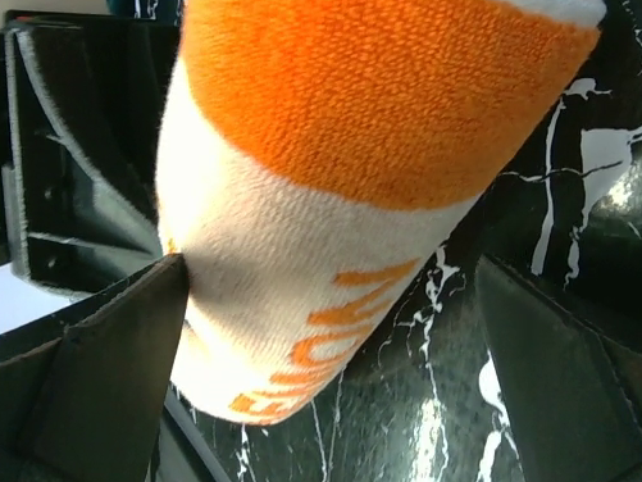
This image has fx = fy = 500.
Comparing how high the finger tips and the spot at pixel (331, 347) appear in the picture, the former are higher.
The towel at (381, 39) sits 7.8 cm from the gripper's fingertips.
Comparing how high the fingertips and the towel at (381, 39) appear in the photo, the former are lower.
